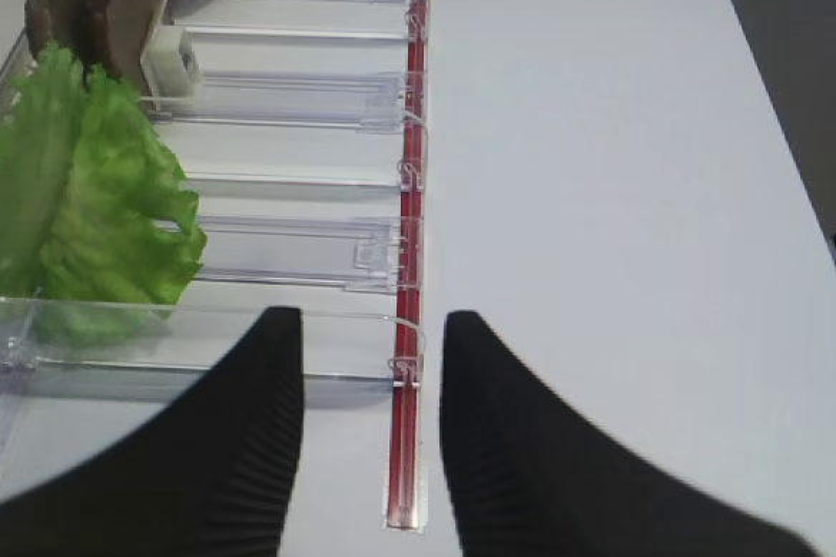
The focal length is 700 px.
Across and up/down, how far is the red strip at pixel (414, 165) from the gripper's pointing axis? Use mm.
19 mm right, 51 mm down
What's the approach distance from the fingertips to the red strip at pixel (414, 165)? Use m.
0.246 m
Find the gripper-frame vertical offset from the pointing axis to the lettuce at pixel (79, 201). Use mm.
35 mm down
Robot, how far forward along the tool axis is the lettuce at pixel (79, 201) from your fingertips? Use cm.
15.6 cm
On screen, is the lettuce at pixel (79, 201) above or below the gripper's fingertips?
above
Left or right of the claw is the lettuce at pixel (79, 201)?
left
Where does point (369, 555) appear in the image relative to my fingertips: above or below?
below
